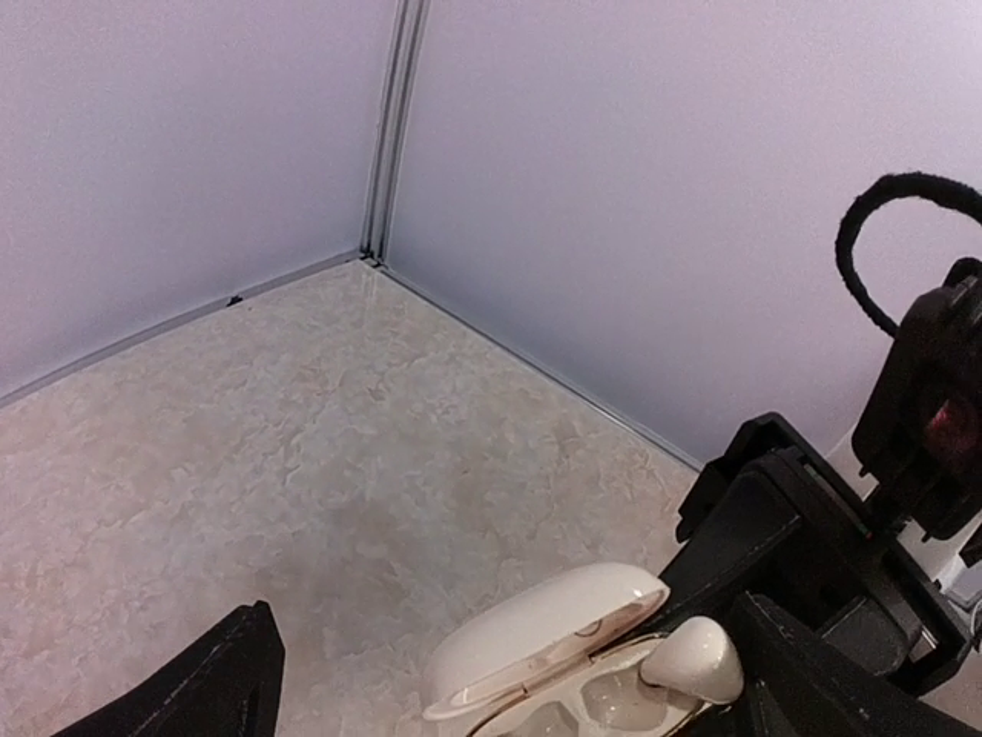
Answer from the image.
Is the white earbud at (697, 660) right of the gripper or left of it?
I'd say right.
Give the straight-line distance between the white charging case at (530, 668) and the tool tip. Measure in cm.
0.8 cm away.
